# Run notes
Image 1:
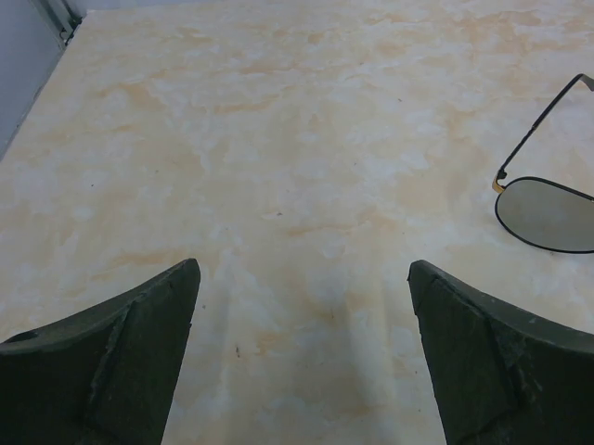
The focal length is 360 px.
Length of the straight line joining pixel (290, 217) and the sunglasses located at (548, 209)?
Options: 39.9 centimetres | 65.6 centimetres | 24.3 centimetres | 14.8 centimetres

14.8 centimetres

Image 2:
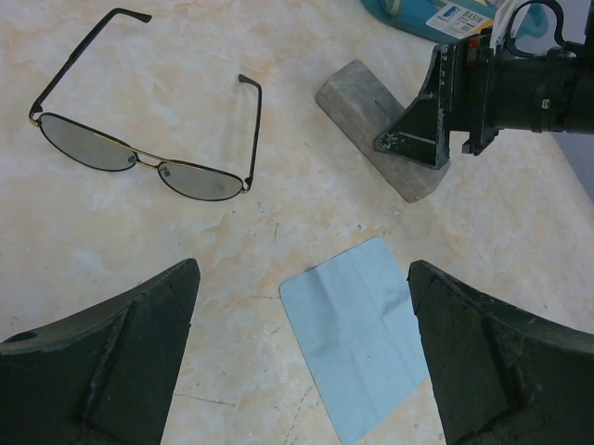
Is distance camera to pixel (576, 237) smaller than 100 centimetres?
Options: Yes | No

Yes

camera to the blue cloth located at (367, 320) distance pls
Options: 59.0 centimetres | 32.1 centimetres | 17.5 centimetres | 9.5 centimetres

32.1 centimetres

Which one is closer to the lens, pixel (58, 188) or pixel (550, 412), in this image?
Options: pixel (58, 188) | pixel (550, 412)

pixel (550, 412)

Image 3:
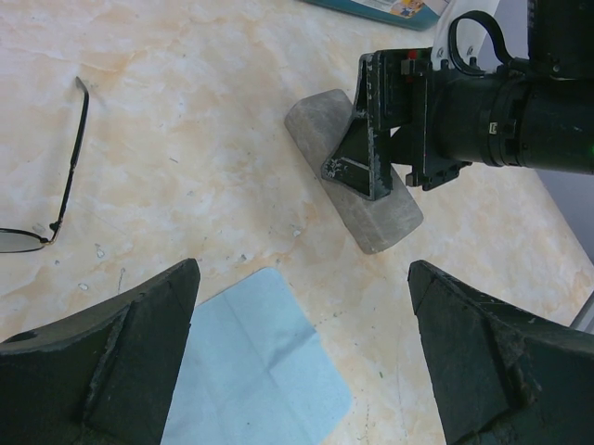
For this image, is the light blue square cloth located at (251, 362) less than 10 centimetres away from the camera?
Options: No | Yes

No

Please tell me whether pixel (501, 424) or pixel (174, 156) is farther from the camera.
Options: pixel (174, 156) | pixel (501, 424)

pixel (174, 156)

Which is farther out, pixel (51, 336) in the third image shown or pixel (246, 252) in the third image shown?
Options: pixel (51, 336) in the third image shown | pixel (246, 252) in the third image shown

pixel (246, 252) in the third image shown

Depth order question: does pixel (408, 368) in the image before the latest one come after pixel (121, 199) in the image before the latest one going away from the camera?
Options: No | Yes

Yes

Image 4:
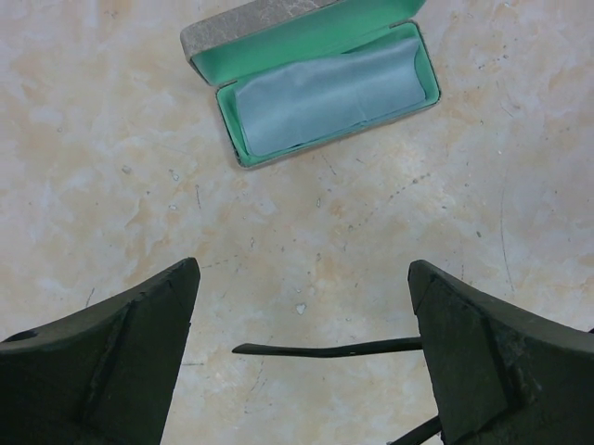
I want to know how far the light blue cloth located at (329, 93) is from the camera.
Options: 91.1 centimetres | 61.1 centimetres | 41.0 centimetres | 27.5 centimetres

27.5 centimetres

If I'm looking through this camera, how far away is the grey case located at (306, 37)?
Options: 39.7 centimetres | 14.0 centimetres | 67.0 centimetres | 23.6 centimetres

23.6 centimetres

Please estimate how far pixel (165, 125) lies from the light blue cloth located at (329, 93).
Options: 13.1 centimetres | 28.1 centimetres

13.1 centimetres

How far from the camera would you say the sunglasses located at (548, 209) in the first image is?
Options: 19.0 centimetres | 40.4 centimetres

19.0 centimetres

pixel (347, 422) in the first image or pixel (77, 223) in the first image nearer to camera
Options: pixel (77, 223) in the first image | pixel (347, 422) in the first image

pixel (347, 422) in the first image

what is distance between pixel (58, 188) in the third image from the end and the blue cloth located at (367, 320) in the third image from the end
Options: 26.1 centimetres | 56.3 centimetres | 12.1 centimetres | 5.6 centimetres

26.1 centimetres

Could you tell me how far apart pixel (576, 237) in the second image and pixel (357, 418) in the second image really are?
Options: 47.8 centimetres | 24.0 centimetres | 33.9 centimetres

47.8 centimetres

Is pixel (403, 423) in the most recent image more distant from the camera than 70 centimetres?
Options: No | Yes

No

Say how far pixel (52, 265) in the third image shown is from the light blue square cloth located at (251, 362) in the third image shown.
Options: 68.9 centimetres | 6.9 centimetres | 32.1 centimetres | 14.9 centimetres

14.9 centimetres

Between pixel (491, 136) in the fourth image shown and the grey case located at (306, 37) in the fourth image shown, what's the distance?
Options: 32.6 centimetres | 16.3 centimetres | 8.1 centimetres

16.3 centimetres

